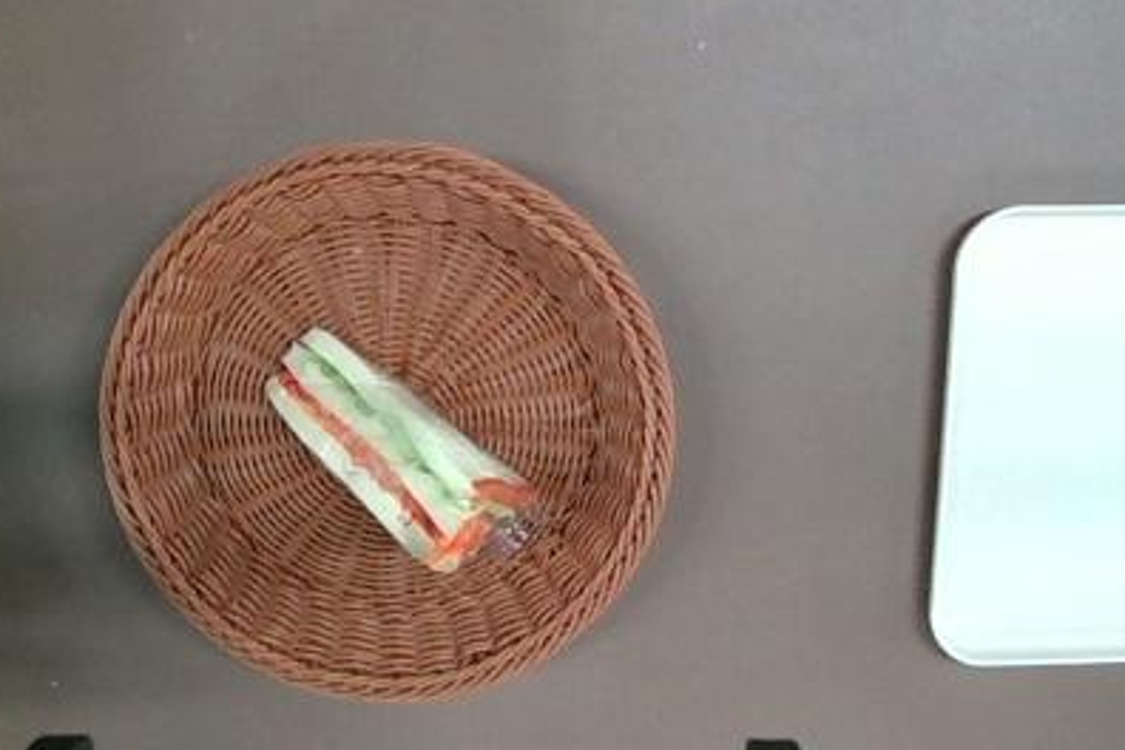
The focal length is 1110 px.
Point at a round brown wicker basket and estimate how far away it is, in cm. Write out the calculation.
Location: (205, 561)
Edge pixels: (100, 423), (674, 423)
Size in pixels = 674 − 100 = 574 px
Physical size ≈ 29.3 cm
Distance from the camera = focal length × physical size ÷ size in pixels = 1110 × 29.3 ÷ 574 = 56.7 cm
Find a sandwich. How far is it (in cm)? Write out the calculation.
Location: (399, 450)
Edge pixels: (355, 498), (427, 406)
Size in pixels = √((427 − 355)² + (498 − 406)²) = 117 px
Physical size ≈ 5.6 cm
Distance from the camera = focal length × physical size ÷ size in pixels = 1110 × 5.6 ÷ 117 = 53.1 cm
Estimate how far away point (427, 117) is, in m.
0.585
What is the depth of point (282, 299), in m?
0.589
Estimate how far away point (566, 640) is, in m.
0.588
